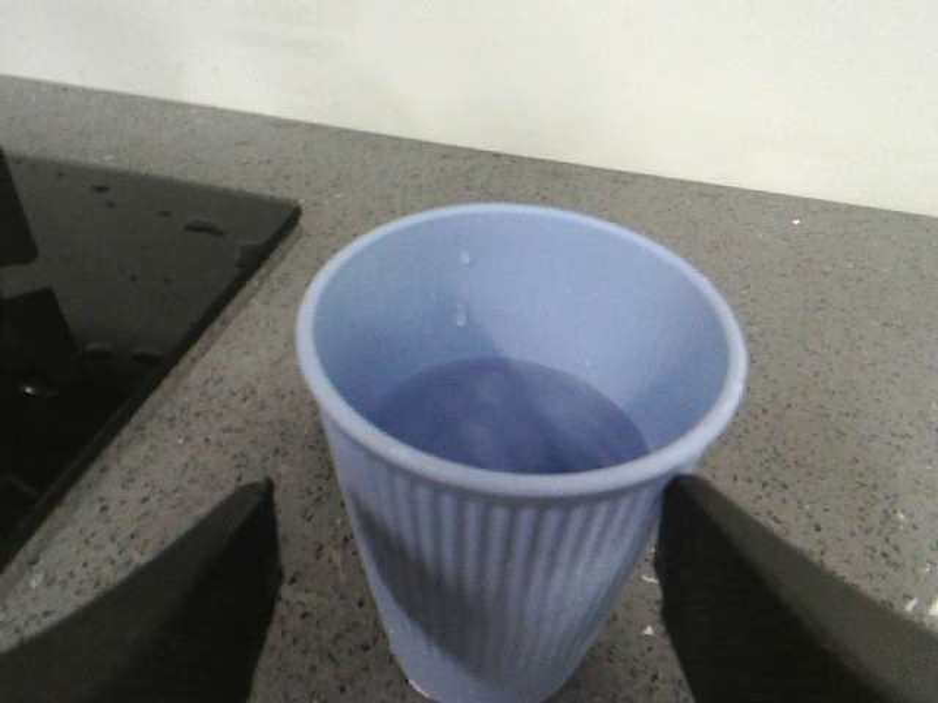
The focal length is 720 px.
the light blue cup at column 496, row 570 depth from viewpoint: 0.120 metres
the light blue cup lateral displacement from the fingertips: right 0.003 metres
